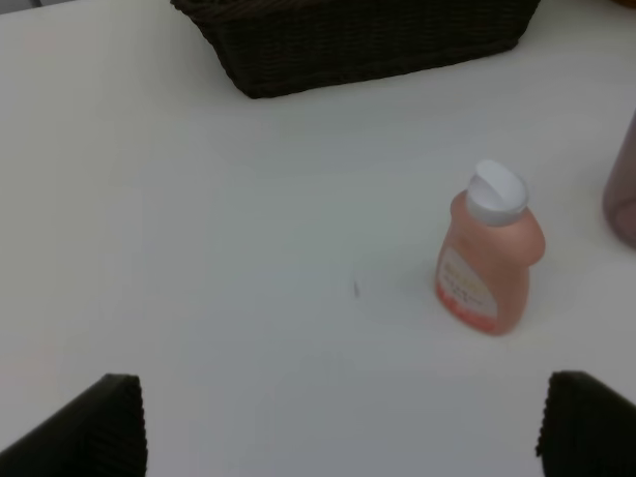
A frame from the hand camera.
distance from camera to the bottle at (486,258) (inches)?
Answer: 12.4 in or so.
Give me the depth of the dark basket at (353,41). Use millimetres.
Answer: I'd say 461 mm.
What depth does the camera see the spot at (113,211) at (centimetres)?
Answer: I'd estimate 43.7 cm.
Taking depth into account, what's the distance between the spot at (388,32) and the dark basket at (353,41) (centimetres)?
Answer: About 2.7 cm apart.
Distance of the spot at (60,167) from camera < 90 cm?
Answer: Yep.
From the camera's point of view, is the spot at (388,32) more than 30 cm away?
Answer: Yep.
